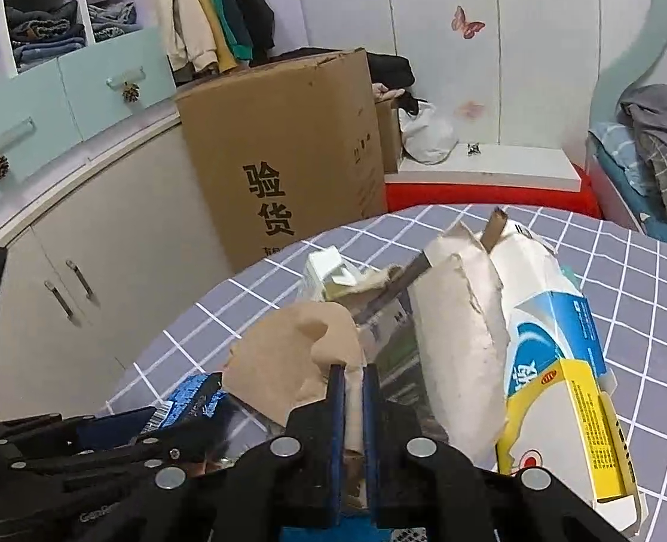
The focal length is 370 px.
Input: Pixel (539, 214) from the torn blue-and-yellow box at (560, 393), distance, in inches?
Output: 9.4in
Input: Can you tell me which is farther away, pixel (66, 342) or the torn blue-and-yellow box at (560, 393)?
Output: Pixel (66, 342), by depth.
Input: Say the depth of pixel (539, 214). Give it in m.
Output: 0.321m or so.
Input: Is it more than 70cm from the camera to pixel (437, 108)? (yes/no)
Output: yes
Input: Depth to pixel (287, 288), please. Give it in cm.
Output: Pixel (287, 288) sits about 30.1cm away.
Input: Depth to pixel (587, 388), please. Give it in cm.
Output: It's 13.1cm away.
